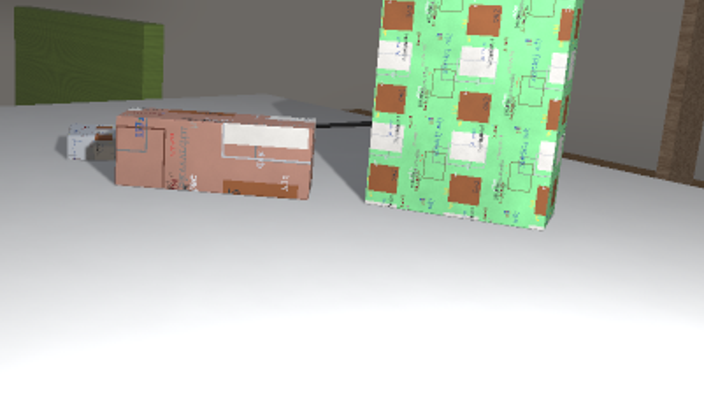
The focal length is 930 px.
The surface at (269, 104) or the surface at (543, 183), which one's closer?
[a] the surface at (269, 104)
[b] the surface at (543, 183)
b
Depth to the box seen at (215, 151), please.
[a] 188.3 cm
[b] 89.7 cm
b
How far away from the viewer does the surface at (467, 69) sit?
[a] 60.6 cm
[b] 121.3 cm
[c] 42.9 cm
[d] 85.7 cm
d
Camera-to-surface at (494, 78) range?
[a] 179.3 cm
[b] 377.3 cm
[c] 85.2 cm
c
